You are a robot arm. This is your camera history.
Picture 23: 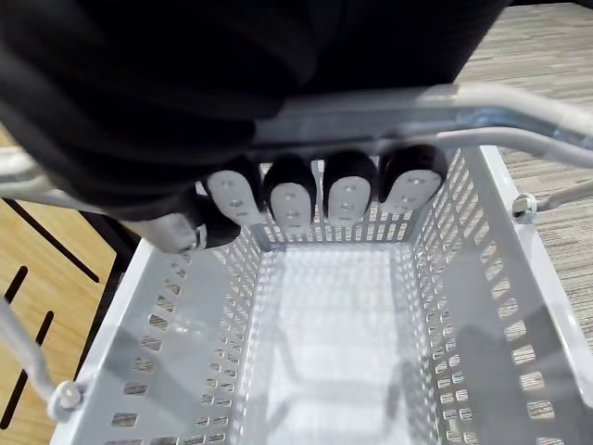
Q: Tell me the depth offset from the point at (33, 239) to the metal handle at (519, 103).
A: -45.8cm
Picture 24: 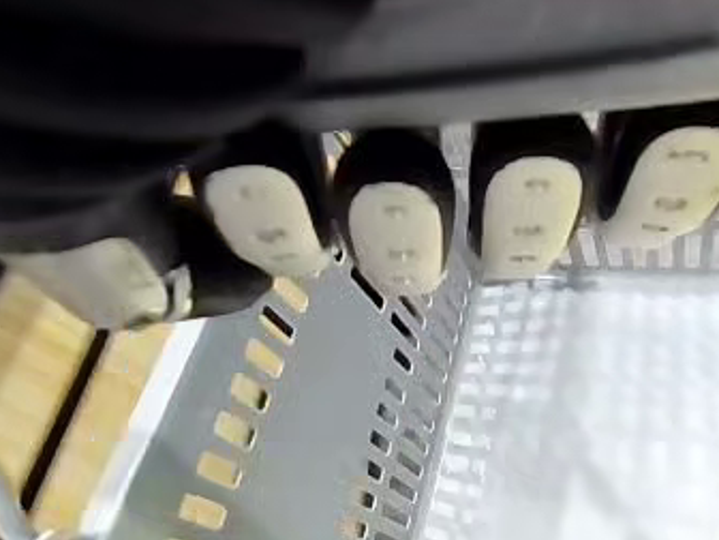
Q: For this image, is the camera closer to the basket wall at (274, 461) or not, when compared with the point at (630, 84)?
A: No
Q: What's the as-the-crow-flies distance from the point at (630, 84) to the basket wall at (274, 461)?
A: 18.3cm
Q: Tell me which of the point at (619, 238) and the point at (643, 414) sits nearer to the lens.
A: The point at (619, 238)
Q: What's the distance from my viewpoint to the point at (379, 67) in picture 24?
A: 6.7cm
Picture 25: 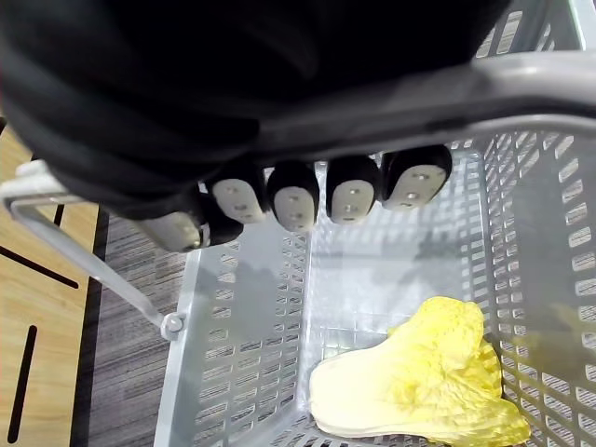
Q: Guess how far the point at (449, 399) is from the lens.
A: 24.1cm
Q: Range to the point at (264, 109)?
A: 5.9cm
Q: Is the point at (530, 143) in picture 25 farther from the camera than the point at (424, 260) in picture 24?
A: Yes
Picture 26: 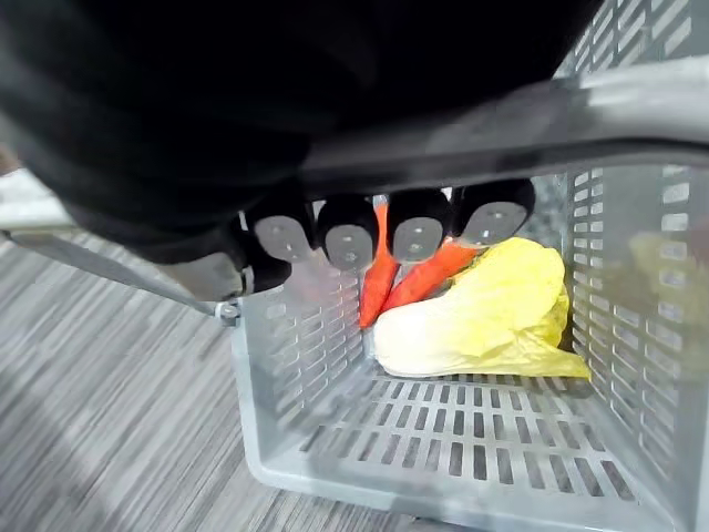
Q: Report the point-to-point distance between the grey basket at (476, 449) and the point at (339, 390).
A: 12.7cm
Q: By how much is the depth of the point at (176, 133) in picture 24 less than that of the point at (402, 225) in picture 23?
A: 30.8cm
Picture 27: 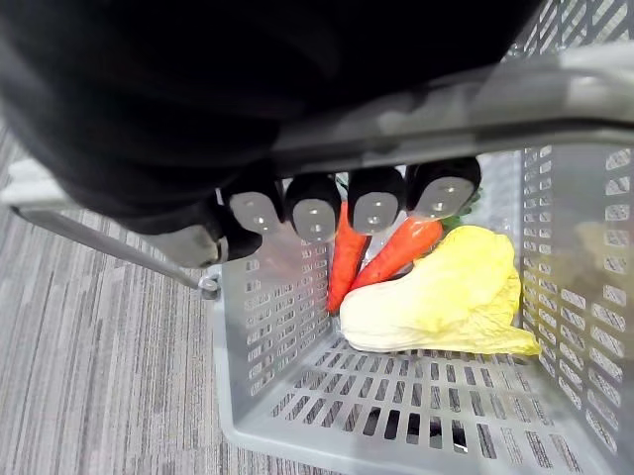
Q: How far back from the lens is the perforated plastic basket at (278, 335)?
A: 27.6cm
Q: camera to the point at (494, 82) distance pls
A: 5.7cm
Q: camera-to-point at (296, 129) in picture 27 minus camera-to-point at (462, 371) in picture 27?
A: -20.1cm
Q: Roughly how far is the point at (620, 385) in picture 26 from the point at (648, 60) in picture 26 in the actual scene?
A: 19.3cm
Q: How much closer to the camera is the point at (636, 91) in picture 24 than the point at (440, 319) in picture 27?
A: 23.8cm
